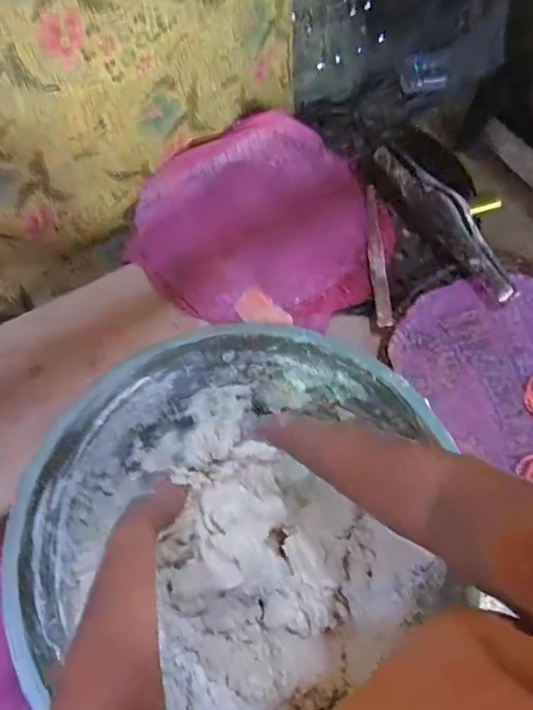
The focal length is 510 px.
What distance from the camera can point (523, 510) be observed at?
340mm

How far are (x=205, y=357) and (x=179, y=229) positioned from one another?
274 millimetres

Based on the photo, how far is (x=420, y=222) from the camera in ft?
2.660

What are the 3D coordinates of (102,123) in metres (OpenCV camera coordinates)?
(-0.211, -0.297, 0.658)

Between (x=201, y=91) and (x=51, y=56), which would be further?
(x=201, y=91)

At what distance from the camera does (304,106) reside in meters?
1.051

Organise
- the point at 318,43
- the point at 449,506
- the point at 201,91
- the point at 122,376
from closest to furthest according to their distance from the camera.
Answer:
the point at 449,506, the point at 122,376, the point at 201,91, the point at 318,43

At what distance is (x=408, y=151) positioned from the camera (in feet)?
2.775

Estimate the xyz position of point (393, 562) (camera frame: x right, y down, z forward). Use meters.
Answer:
(0.130, 0.212, 0.524)

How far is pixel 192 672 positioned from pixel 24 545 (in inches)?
8.20

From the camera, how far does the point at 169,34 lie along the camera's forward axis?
619mm

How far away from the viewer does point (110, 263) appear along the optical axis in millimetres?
901

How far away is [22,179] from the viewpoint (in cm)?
66.5

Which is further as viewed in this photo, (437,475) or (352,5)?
(352,5)

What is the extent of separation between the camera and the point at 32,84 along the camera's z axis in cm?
56.9

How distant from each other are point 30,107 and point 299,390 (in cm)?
45.1

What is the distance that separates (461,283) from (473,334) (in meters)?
0.083

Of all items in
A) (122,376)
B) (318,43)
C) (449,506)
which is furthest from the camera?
(318,43)

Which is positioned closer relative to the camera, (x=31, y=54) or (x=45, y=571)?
(x=45, y=571)

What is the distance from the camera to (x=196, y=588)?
1.656ft

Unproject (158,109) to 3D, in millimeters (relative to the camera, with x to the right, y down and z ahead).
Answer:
(-146, -332, 698)

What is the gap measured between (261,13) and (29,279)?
20.46 inches

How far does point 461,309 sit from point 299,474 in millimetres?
359
